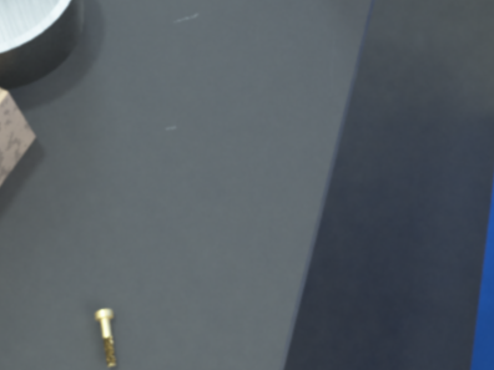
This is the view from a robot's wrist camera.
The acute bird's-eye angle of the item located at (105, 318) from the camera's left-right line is 76 degrees.
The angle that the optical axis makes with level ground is 66 degrees.
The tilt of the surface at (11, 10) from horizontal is 0 degrees.
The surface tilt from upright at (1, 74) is 9 degrees.
